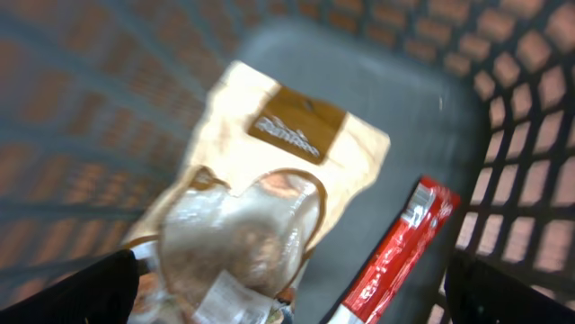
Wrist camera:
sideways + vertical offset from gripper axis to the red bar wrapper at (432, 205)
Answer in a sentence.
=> It's 0.119 metres to the right and 0.064 metres down in the gripper's frame.
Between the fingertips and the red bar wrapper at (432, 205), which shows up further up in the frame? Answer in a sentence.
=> The red bar wrapper at (432, 205) is further up in the frame.
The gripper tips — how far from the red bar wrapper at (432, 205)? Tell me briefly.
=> 0.187 metres in a straight line.
